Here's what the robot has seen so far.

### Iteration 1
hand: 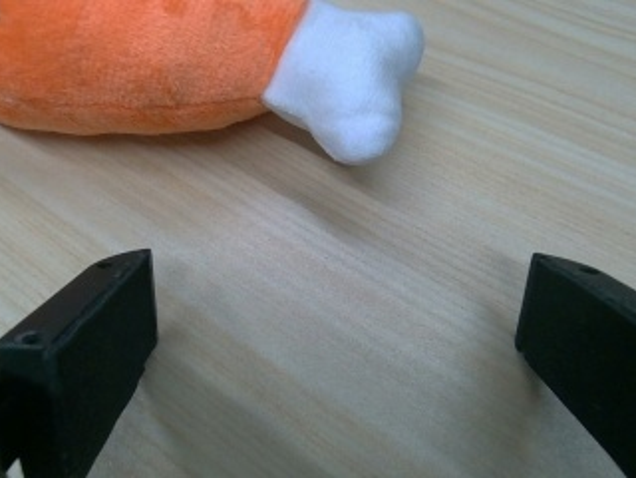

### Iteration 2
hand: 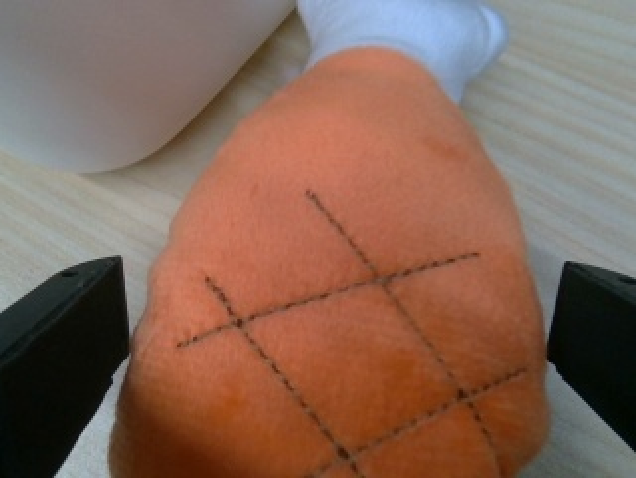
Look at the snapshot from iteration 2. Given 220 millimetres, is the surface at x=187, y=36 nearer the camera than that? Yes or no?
yes

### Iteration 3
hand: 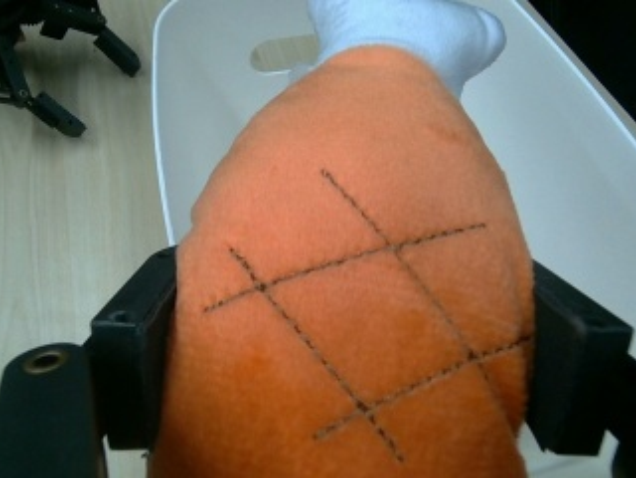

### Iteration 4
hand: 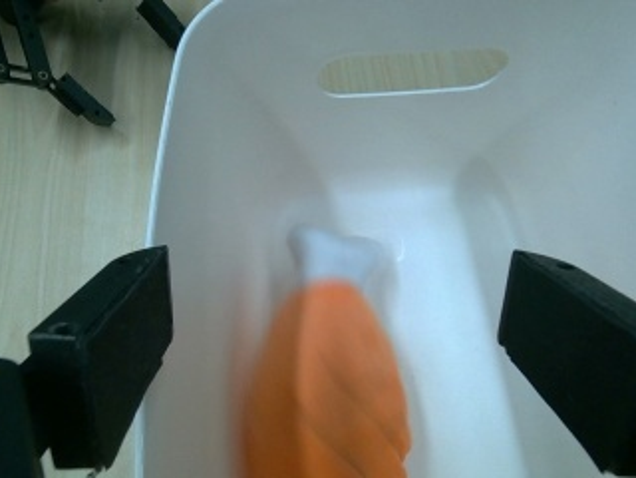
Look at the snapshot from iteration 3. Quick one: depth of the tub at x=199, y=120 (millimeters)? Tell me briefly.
Somewhere near 249 millimetres.

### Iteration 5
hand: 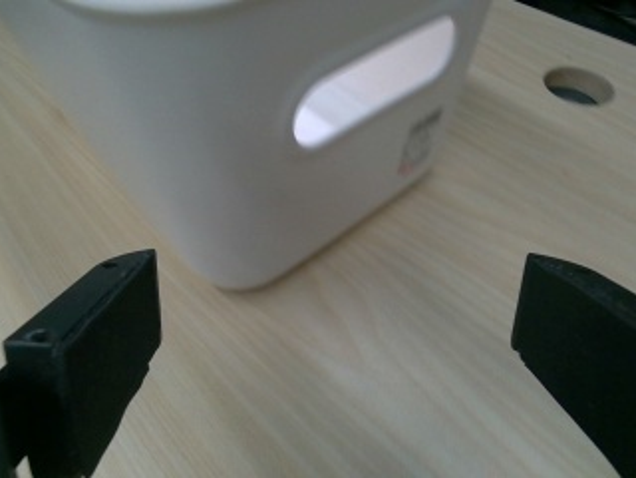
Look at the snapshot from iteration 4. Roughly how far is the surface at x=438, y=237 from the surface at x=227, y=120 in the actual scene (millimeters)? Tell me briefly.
roughly 156 millimetres
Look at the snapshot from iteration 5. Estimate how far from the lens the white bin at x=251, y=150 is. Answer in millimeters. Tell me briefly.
Maybe 146 millimetres.
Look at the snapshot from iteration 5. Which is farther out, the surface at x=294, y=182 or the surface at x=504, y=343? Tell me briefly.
The surface at x=504, y=343.
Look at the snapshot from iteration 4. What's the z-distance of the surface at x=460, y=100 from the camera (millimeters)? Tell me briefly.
Around 222 millimetres.
